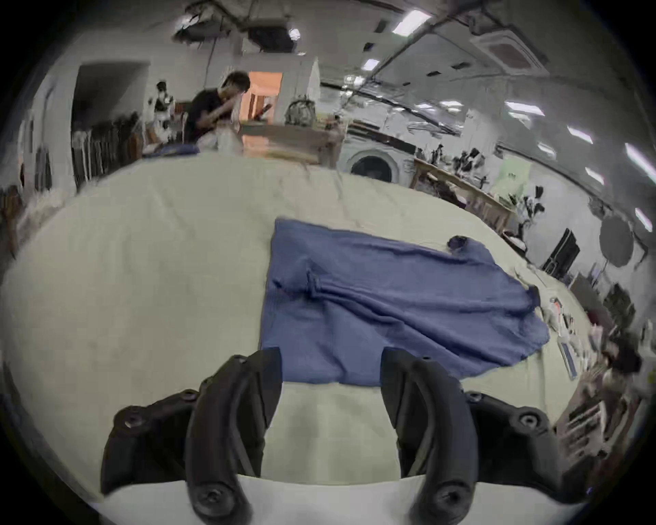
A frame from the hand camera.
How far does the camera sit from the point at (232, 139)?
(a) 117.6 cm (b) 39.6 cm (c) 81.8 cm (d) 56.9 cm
(a)
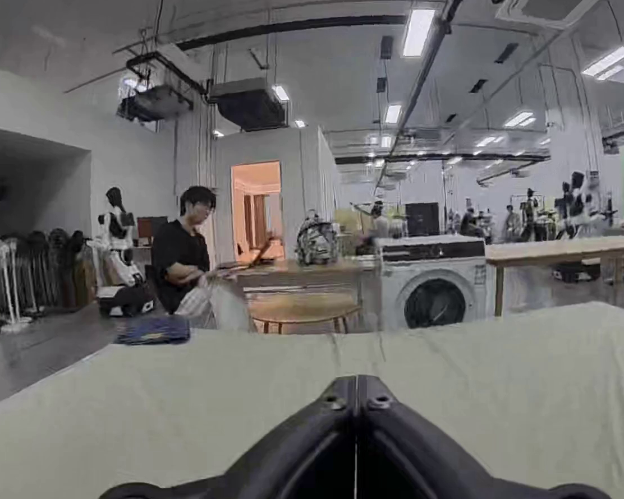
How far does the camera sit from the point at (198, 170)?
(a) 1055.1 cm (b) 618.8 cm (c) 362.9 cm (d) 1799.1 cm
(b)
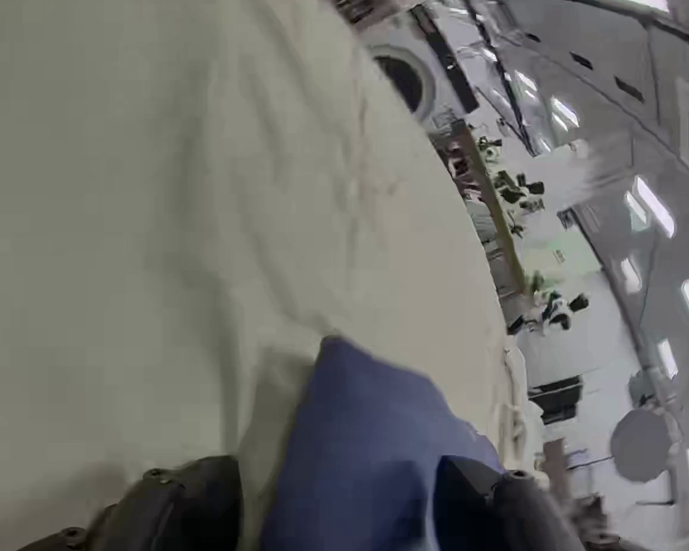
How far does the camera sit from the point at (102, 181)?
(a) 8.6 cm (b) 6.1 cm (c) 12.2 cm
(a)
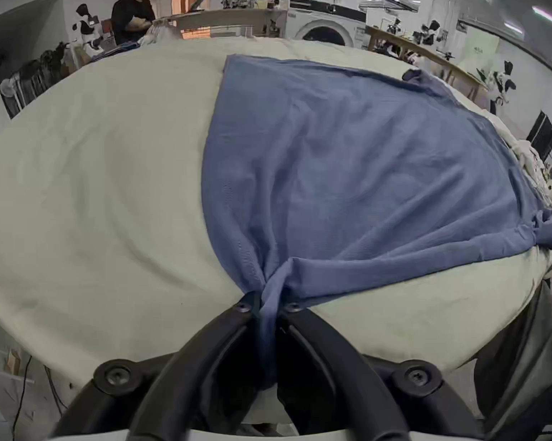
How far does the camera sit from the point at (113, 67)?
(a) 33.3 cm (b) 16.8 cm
(a)
